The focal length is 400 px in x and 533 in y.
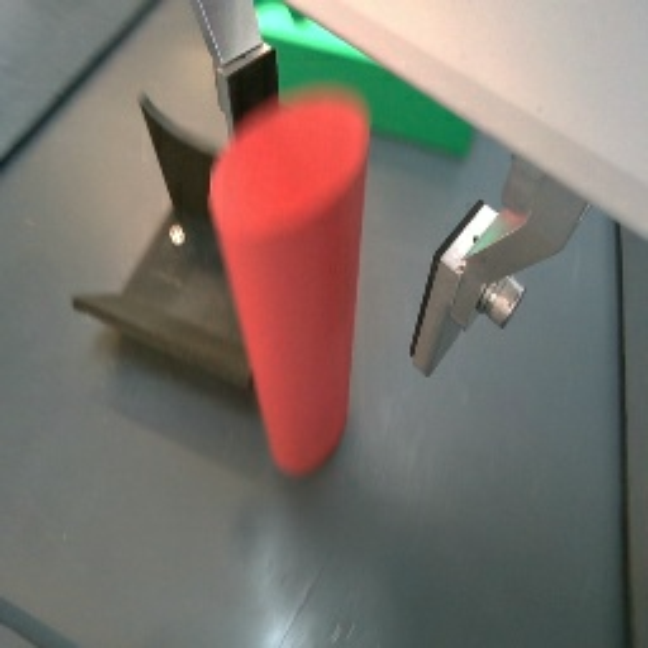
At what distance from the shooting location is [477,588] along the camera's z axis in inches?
7.90

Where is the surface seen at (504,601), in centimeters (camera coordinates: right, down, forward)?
(9.5, 10.5, 19.8)

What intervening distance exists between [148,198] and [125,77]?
0.146 meters

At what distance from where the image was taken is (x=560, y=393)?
0.802 feet

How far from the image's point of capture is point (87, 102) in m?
0.384

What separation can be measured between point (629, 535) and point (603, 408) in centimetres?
5.8

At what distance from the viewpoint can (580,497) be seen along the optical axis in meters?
0.218

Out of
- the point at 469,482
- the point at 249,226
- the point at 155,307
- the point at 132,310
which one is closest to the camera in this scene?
the point at 249,226

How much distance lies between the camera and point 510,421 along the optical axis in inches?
9.37

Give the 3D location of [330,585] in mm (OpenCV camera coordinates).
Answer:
(7, 102, 203)

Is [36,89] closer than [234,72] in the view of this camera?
No

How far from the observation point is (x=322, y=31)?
0.333 meters

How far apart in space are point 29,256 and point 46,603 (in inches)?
7.69

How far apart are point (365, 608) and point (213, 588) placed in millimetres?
78

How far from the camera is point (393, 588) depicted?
0.662 feet

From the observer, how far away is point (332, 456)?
23.1 centimetres

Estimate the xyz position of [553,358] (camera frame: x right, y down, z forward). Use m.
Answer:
(0.154, 0.017, 0.255)

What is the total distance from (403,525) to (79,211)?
0.998ft

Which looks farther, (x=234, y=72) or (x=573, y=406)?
(x=573, y=406)

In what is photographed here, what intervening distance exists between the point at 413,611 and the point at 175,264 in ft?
0.737

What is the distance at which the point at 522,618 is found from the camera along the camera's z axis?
19.5 centimetres

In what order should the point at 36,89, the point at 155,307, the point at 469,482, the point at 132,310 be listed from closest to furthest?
the point at 469,482
the point at 132,310
the point at 155,307
the point at 36,89

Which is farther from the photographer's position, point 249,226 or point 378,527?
point 378,527
